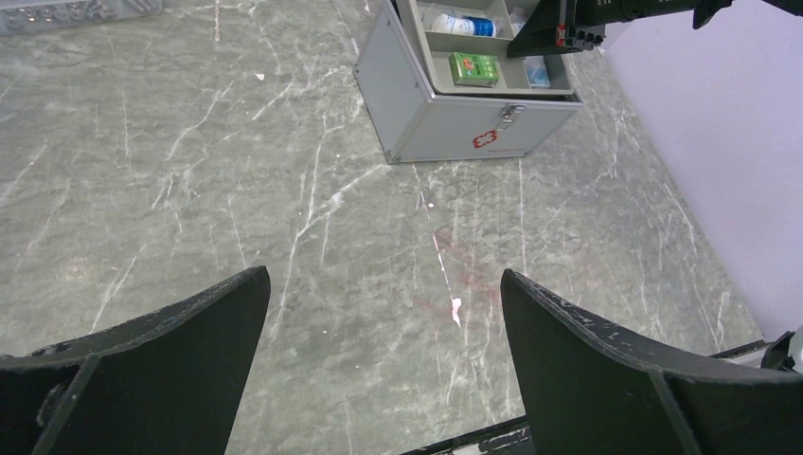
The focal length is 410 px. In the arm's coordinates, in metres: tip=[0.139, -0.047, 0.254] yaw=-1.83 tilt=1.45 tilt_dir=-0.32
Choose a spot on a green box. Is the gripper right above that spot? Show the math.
Green box: pixel (475, 73)
Where the gripper would land: (267, 388)
Error right in the image ≈ 0.159 m
Error up in the image ≈ 0.346 m
Image right, in the arm's axes = (cos(yaw), sin(yaw)) = (cos(-1.83), sin(-1.83)) = (-0.256, -0.967)
Image up, in the arm's axes = (-sin(yaw), cos(yaw)) = (0.967, -0.256)
Move = error right × image right + error up × image up = 0.159 × (-0.256, -0.967) + 0.346 × (0.967, -0.256) = (0.294, -0.242) m
Goal = tip + move = (0.139, -0.047) + (0.294, -0.242) = (0.433, -0.289) m
Distance to move = √(0.294² + (-0.242)²) = 0.381 m
Lined up (within 0.02 m)? 0.381 ≥ 0.02, so no
